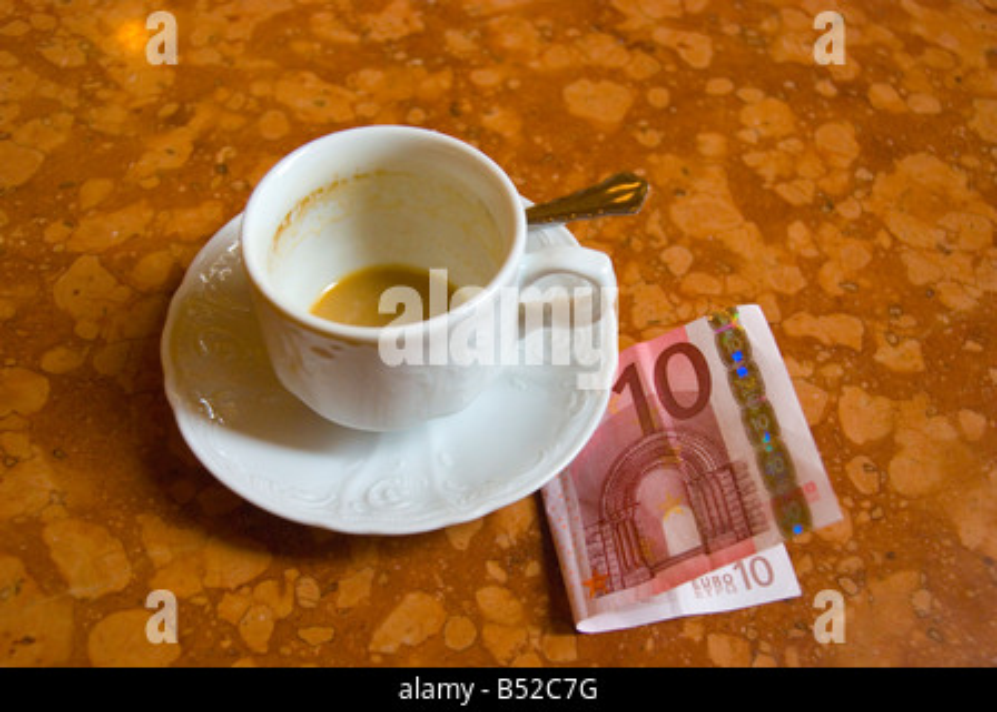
**How much distance separates the camera from the white saucer in centimetres? Roughly is fine.**
Around 31 cm.

**How far back from the lens is the ten euro banknote at pixel (x=688, y=475) in centimetres? Roughly is fine.**
Around 33 cm.

**What distance separates pixel (x=417, y=475) from pixel (x=949, y=268) in centimetres? Roughly is fine.**
Around 20 cm.

